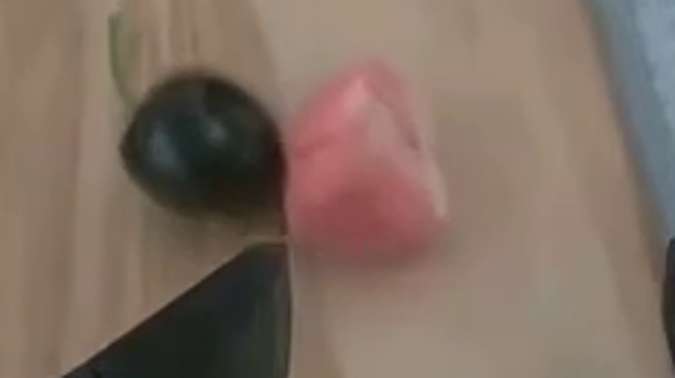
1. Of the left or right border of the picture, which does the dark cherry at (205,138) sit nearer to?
Left
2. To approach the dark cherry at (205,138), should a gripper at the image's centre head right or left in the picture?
Left
